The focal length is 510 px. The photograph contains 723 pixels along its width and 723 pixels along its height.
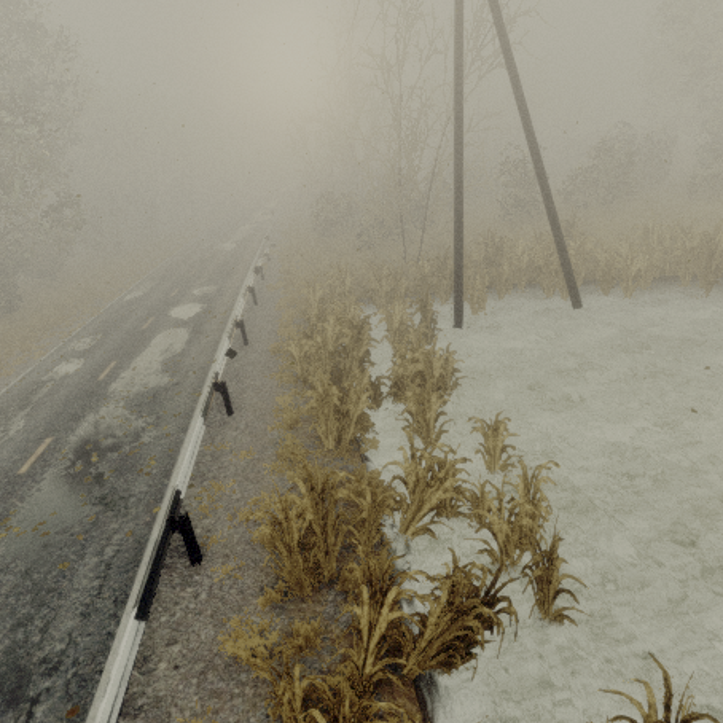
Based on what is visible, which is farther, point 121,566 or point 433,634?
point 121,566

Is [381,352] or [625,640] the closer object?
[625,640]

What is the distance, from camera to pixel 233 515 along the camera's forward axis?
8.84 metres

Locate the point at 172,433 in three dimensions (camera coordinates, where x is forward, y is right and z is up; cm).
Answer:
(1149, -444, -169)

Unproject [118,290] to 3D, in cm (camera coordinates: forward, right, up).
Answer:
(2898, -1451, 421)

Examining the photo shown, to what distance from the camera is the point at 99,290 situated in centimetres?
2937

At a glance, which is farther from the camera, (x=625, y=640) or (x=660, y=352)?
(x=660, y=352)

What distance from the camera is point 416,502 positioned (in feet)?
26.9

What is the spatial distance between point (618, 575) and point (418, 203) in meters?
27.6

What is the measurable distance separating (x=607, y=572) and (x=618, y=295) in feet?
39.7

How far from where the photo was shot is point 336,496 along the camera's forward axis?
683 cm

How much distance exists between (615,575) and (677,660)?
1.30 metres

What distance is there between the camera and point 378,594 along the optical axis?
526 centimetres

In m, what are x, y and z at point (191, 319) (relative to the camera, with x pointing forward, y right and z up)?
(20.17, -6.98, 1.72)

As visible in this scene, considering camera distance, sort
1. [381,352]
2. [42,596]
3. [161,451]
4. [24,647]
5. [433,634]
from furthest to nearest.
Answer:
[381,352] → [161,451] → [42,596] → [24,647] → [433,634]

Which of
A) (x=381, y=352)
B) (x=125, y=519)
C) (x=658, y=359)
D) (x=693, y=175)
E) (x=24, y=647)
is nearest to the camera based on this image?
(x=24, y=647)

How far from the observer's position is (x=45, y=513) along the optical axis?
29.5 feet
